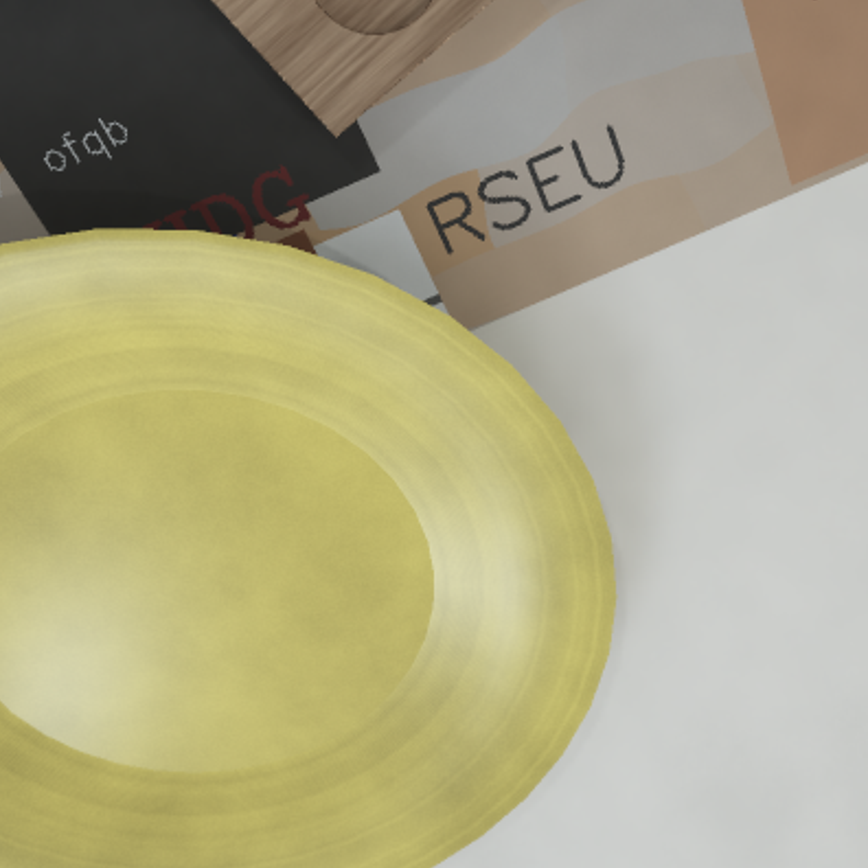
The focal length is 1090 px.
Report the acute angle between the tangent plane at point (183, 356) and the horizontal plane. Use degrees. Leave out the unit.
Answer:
18
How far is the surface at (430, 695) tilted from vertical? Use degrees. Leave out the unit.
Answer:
72
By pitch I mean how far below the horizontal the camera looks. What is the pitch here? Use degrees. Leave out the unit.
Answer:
60
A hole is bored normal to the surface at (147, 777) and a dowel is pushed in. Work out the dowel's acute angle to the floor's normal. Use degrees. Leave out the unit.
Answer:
15
